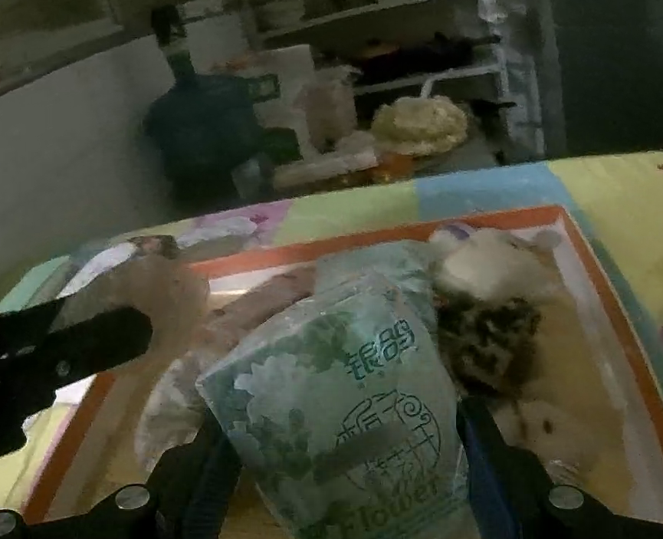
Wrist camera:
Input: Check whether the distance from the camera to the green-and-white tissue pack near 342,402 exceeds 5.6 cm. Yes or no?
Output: yes
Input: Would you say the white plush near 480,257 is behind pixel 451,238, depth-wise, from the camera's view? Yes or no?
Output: no
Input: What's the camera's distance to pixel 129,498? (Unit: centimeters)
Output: Maybe 7.6 cm.
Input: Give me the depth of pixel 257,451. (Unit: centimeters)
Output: 10.0 cm from the camera.
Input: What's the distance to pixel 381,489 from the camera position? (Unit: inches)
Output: Its depth is about 3.9 in.
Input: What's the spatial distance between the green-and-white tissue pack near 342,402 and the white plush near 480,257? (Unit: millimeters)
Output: The distance is about 134 mm.
